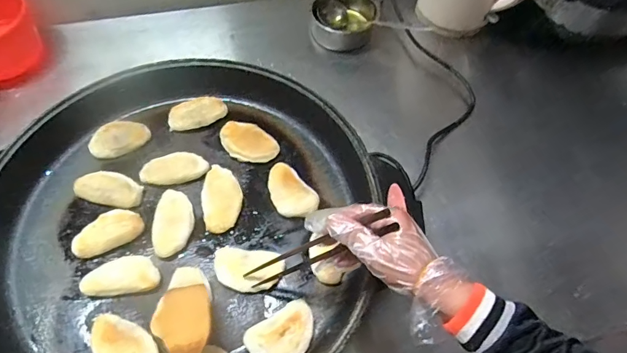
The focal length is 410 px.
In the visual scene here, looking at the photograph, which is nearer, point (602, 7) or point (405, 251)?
point (405, 251)

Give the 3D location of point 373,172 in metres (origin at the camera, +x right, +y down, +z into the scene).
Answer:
(0.083, -0.005, 0.576)

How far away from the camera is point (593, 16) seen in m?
0.769

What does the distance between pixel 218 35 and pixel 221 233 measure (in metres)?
0.463

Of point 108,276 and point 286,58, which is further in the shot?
point 286,58

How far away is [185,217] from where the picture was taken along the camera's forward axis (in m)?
0.575

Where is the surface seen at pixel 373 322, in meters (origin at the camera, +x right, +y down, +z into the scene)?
(0.106, 0.261, 0.730)

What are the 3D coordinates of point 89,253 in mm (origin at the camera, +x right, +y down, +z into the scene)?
(-307, 106, 544)

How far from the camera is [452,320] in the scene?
0.380m

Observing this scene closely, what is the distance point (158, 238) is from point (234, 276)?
0.122 meters

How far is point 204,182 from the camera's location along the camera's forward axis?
0.609 m

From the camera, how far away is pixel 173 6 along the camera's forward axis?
36.64 inches

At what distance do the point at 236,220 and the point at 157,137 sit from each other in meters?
0.209

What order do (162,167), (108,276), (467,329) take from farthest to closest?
(162,167) → (108,276) → (467,329)

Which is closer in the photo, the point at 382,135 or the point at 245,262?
the point at 245,262

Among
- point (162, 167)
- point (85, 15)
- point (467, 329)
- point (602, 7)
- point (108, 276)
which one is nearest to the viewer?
point (467, 329)

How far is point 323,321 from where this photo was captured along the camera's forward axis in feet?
1.716

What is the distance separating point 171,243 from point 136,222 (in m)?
0.059

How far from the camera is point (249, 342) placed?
1.618 ft

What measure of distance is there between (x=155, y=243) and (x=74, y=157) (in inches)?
8.82

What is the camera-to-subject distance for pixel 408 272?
1.263ft

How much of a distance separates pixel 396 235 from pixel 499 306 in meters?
0.108

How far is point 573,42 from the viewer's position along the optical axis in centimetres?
84.6
